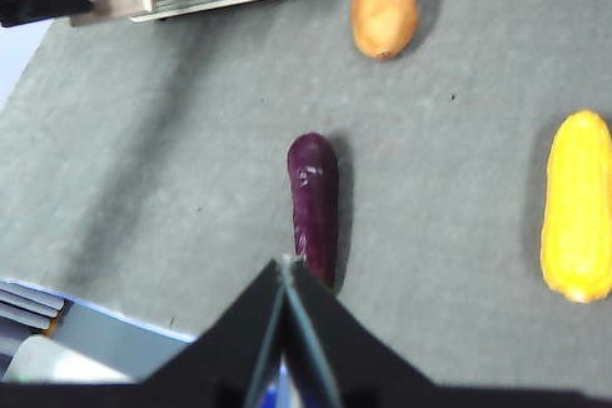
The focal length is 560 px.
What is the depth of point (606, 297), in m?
0.355
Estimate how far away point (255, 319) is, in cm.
9.8
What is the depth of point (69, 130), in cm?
78.7
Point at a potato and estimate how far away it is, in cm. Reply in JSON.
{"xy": [384, 10], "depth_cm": 50.2}
